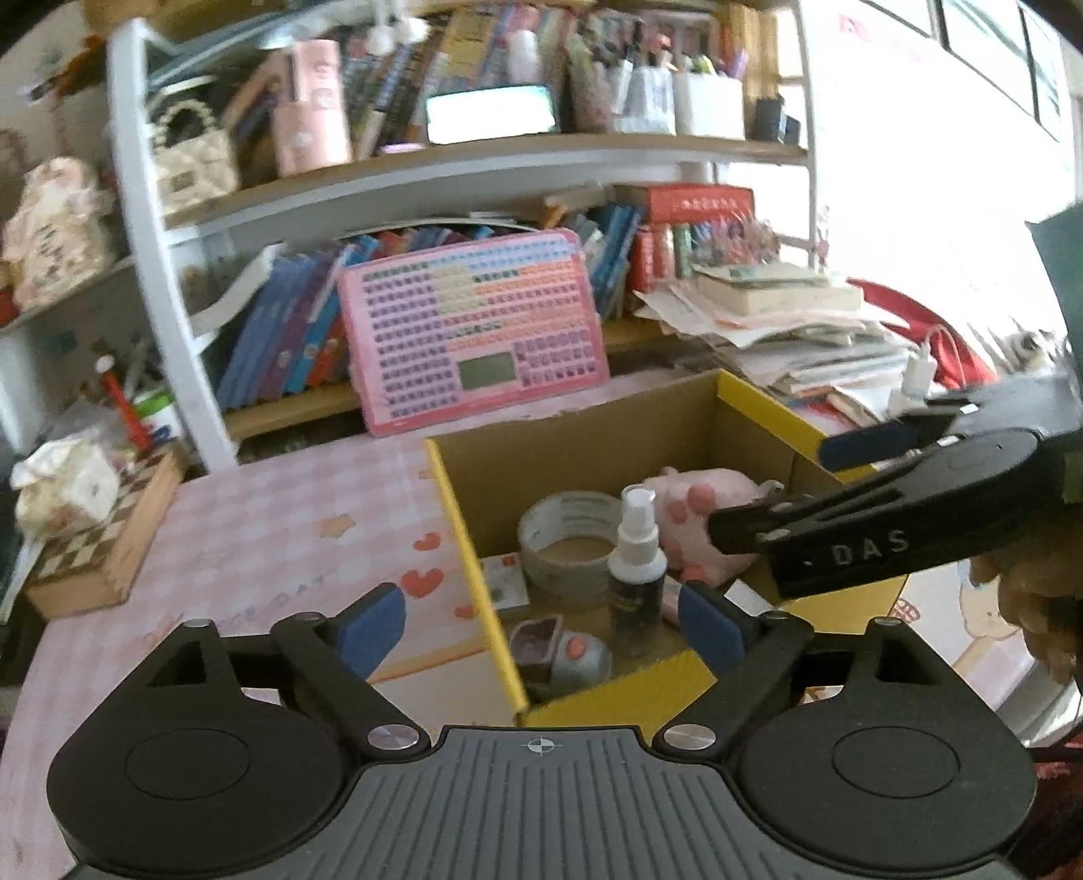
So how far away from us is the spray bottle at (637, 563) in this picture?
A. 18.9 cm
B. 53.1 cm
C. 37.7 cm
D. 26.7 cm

D

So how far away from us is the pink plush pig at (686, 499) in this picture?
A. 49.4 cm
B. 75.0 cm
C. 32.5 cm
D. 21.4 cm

C

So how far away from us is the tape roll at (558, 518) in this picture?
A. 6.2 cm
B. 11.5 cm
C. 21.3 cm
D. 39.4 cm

D

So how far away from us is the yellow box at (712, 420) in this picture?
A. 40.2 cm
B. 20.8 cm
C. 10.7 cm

A

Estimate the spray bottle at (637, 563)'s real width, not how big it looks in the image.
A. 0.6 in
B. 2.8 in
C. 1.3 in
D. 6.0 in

C

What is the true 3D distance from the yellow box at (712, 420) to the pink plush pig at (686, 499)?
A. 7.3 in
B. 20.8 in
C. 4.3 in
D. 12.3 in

C

